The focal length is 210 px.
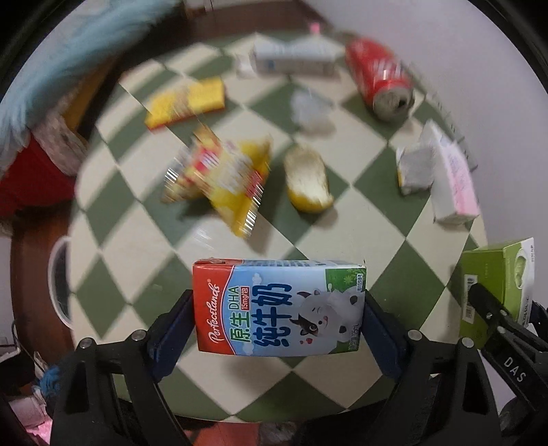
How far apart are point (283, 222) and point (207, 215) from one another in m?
0.077

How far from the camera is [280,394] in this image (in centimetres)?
16.3

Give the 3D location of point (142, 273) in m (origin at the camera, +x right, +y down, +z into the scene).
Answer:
(-0.144, 0.044, 0.190)

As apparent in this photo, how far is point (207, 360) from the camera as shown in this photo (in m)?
0.170

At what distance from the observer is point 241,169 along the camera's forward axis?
0.177m

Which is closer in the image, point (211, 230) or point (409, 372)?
point (409, 372)

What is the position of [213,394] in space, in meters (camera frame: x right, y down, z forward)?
(-0.064, 0.166, 0.162)

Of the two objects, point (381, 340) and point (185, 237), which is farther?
point (185, 237)

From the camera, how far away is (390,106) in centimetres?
20.2

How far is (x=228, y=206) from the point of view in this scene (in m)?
0.178

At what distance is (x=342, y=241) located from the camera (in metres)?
0.197

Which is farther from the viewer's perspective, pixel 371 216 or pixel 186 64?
pixel 186 64

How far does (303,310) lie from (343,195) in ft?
0.484

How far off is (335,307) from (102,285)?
0.258 m

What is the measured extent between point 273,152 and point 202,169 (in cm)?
8.2

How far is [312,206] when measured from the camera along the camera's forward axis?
189mm

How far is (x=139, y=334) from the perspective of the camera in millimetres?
66

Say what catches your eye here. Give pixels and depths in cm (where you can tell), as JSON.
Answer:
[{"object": "red soda can", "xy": [380, 82], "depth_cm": 18.2}, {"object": "blue cushion", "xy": [69, 51]}, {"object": "white carton", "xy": [294, 62], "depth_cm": 22.7}, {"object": "yellow packet", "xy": [187, 103], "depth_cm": 22.8}, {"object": "citrus peel", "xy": [308, 178], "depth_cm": 19.5}, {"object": "checkered table", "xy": [171, 263], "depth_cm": 19.2}]
